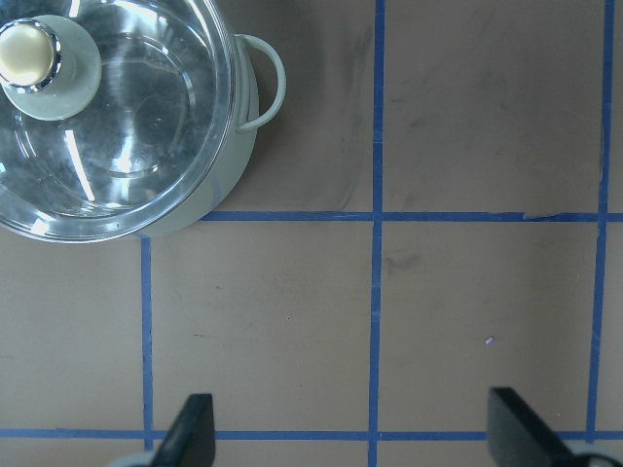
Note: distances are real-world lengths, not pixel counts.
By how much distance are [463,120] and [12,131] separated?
0.419m

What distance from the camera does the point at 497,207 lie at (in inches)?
18.50

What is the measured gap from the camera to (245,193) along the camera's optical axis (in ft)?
1.539

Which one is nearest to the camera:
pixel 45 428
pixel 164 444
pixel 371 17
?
pixel 164 444

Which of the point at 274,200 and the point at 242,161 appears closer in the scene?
the point at 242,161

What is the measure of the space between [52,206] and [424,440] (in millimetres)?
433

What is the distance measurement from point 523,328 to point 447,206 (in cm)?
15.4

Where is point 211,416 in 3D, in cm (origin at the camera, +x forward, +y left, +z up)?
(14.5, 3.4, -6.0)

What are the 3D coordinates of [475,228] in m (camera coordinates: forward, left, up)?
(0.471, -0.166, 0.002)

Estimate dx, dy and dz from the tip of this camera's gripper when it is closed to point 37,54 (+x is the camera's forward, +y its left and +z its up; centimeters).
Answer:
(11.3, 18.2, 16.7)

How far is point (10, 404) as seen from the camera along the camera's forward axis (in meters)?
0.486

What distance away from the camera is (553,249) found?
1.551 feet

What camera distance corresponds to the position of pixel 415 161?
46.7cm

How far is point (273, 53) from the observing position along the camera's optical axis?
1.115 ft

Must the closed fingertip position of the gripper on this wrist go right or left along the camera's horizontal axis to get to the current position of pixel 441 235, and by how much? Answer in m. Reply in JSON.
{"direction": "right", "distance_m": 0.119}

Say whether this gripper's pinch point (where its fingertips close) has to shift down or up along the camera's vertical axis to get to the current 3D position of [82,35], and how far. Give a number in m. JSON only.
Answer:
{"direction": "up", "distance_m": 0.189}

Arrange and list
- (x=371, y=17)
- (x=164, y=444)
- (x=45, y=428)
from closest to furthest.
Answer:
(x=164, y=444)
(x=371, y=17)
(x=45, y=428)

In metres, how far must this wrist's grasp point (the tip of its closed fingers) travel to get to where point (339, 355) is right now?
0.331

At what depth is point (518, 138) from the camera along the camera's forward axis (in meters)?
0.465

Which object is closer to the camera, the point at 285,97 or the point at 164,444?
the point at 164,444

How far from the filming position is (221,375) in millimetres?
484

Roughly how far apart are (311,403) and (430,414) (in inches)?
5.12

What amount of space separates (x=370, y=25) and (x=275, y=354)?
0.356m

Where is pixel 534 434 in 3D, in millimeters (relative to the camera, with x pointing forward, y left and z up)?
(115, -56, -52)

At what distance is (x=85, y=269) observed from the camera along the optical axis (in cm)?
47.5

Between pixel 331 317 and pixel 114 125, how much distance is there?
0.281 meters
